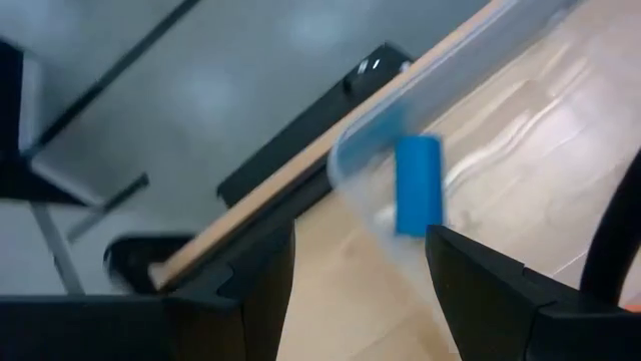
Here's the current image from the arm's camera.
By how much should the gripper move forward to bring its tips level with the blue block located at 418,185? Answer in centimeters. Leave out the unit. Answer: 8.5
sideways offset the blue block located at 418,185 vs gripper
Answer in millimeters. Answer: right 46
